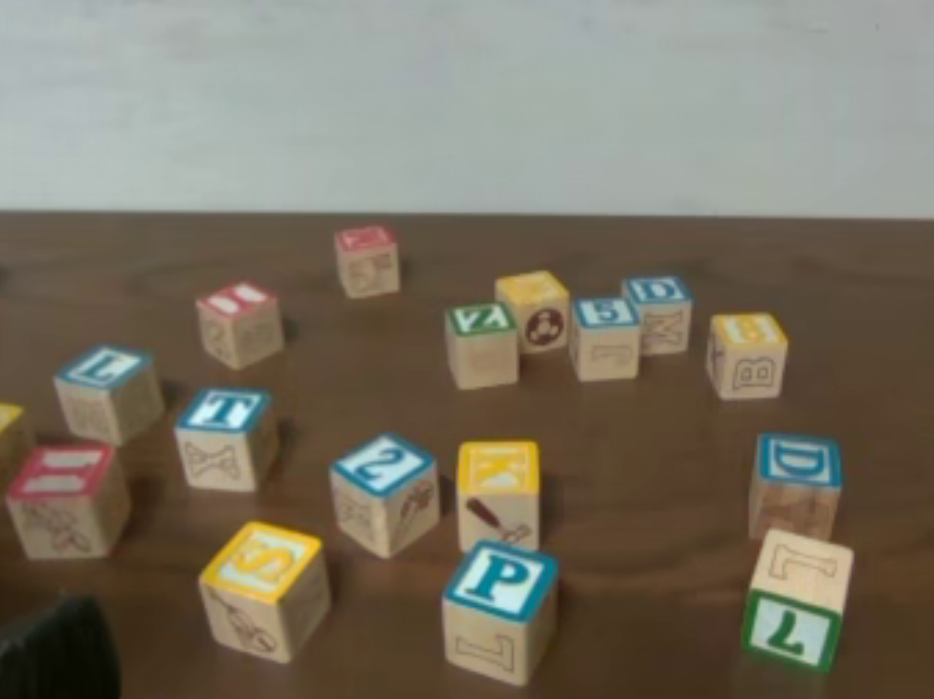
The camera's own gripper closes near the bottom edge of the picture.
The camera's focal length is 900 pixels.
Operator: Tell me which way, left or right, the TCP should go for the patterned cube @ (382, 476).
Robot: Left.
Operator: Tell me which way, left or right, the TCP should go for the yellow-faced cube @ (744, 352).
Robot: Right.
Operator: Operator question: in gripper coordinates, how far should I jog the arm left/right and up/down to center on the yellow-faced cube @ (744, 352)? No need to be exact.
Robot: 9 centimeters to the right, 11 centimeters down.
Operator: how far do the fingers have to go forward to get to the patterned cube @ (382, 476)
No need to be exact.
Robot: 21 centimeters.
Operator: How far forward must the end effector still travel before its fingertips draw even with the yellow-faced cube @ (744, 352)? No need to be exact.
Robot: 32 centimeters.
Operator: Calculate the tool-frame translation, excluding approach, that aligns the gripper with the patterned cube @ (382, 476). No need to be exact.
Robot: 7 centimeters to the left, 11 centimeters down.
